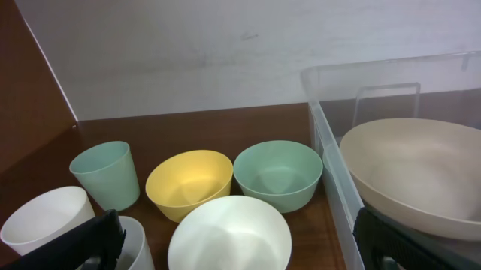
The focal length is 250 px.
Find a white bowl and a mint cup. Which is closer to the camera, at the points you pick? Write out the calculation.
White bowl: pixel (231, 236), depth ≈ 28.4 cm
Mint cup: pixel (278, 166), depth ≈ 38.9 cm
Comparison: 28.4 < 38.9
Answer: white bowl
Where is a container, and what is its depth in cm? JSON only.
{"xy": [189, 180], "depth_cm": 38.8}
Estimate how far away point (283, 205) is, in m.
0.292
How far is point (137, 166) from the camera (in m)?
0.454
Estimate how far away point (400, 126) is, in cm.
36.6
